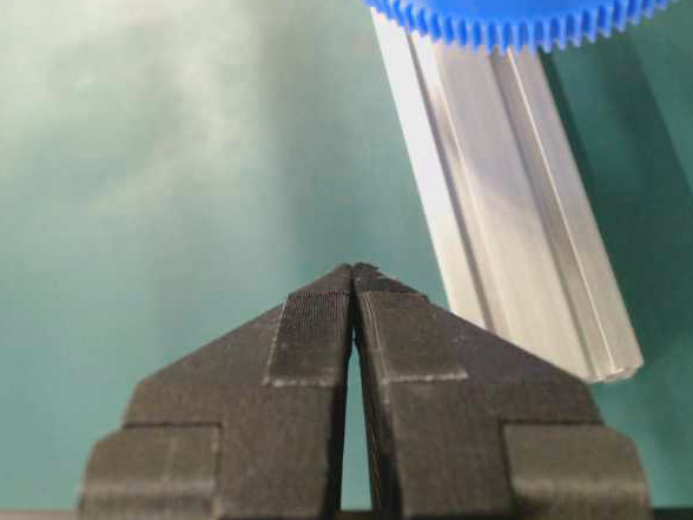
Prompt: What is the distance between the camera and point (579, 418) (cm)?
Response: 8

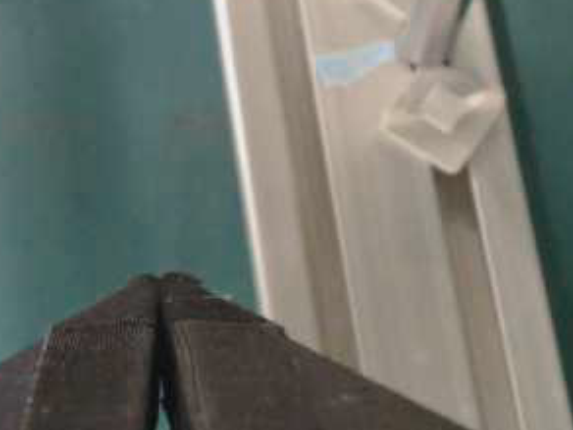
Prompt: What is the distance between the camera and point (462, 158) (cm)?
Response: 28

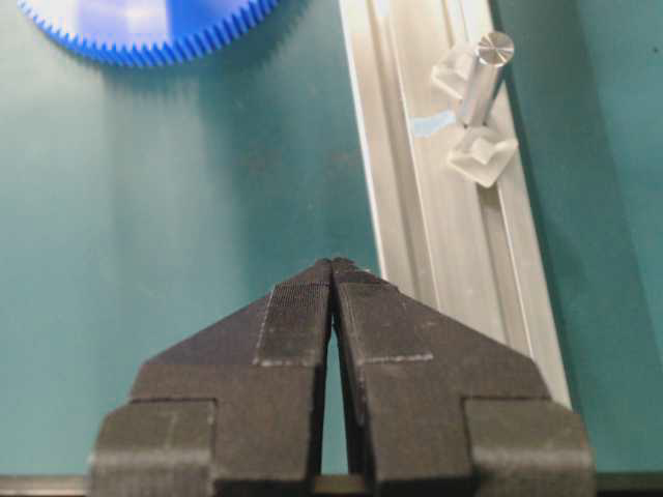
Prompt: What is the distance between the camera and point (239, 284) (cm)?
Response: 29

